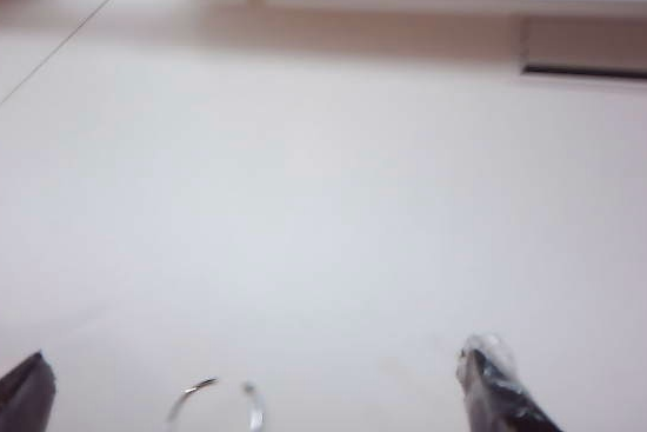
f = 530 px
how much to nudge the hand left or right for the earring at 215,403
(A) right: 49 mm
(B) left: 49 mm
B
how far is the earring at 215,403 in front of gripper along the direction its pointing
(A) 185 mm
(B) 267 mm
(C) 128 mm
C
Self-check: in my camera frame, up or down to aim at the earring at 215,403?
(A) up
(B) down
B
